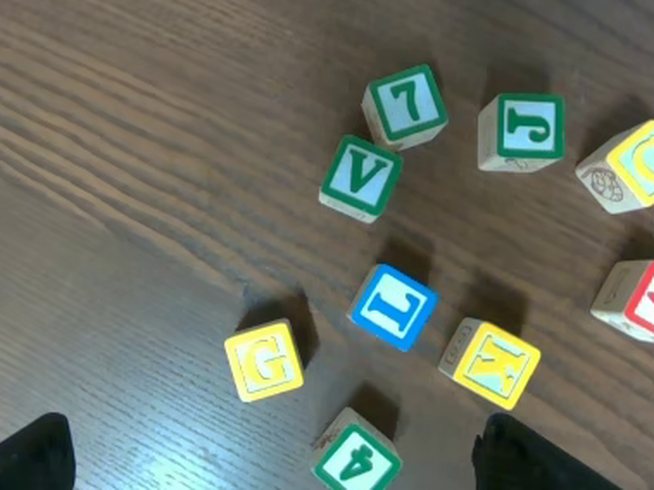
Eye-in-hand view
Q: If objects were handed over in order from the top of the image to the bottom, which of the cube seen at (401,102) or the yellow block seen at (263,359) would be handed over last?
1) the cube
2) the yellow block
A: 2
Q: If you number the objects in this photo along a horizontal line so that the cube seen at (401,102) gets a smaller number than the yellow block seen at (263,359), do you start counting from the left or right?
1) right
2) left
A: 1
